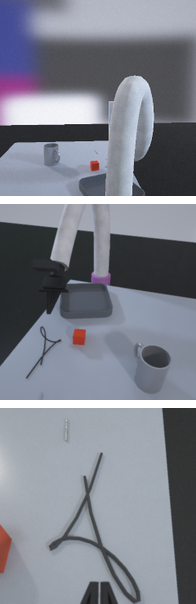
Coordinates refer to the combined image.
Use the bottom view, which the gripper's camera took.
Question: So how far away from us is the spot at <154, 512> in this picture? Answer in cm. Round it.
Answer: 22 cm

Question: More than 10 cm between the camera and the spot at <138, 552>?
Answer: yes

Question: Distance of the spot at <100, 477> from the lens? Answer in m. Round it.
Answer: 0.25 m

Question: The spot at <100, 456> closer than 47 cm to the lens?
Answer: yes

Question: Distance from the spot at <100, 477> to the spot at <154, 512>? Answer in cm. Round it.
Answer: 8 cm

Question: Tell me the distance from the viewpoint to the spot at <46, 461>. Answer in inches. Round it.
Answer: 11 in

